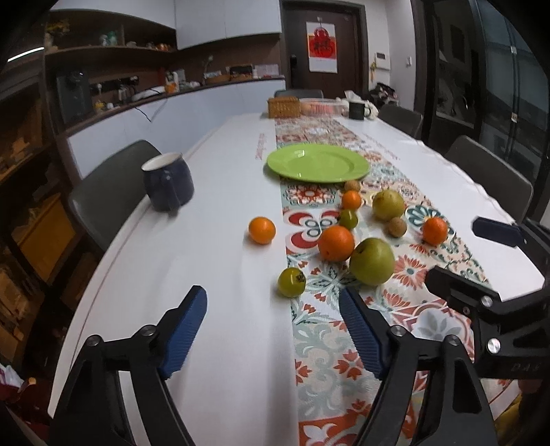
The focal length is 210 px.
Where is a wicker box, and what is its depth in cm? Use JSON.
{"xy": [283, 106], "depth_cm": 89.0}
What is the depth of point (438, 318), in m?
0.159
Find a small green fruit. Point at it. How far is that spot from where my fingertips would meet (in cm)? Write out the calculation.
Where the fingertips would meet: at (272, 288), depth ≈ 13.1 cm
Small green fruit: at (291, 282), depth ≈ 19.3 cm
Forward = object depth - fingertip depth = 19.3 - 13.1 = 6.2 cm
Right of the fingertips ≈ 1.8 cm
Down from the fingertips ≈ 1.1 cm
Distance = sqrt(forward^2 + right^2 + down^2) = sqrt(6.2^2 + 1.8^2 + 1.1^2) = 6.5 cm
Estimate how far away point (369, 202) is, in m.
0.325
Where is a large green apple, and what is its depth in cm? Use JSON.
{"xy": [372, 261], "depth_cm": 18.2}
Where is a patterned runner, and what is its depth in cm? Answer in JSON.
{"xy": [343, 343], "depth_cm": 16.2}
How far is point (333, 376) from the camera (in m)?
0.141
